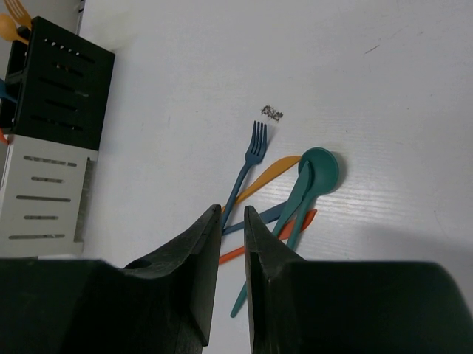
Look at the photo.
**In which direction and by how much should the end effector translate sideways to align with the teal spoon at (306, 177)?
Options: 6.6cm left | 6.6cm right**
6.6cm right

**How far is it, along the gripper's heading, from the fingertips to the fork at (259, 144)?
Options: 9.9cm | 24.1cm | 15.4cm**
15.4cm

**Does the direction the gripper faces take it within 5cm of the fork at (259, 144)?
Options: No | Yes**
No

